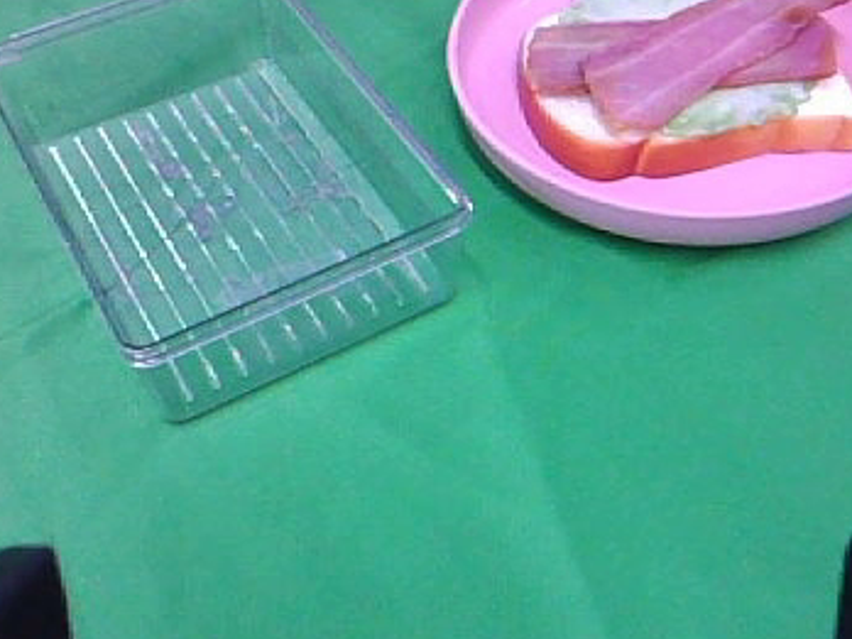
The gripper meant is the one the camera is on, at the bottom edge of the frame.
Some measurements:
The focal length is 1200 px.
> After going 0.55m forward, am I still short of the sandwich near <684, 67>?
no
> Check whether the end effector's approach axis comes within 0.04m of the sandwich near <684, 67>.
no
